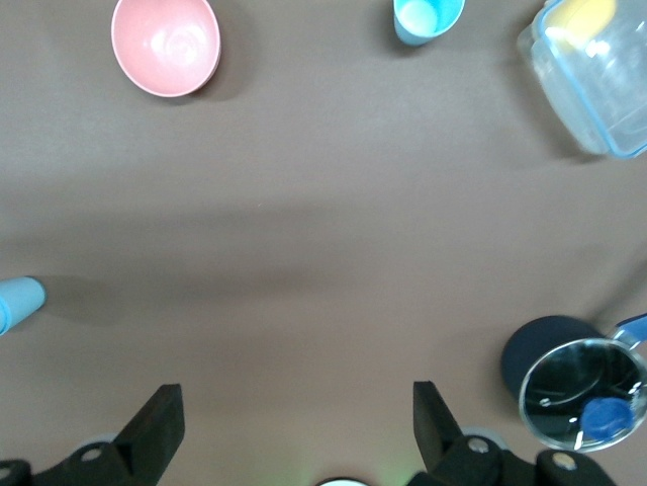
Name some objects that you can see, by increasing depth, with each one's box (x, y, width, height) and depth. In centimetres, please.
- yellow object: [545, 0, 72, 50], 42.8 cm
- clear plastic container: [519, 0, 128, 158], 43.3 cm
- pink bowl: [111, 0, 110, 97], 50.4 cm
- light blue cup: [0, 276, 47, 59], 56.5 cm

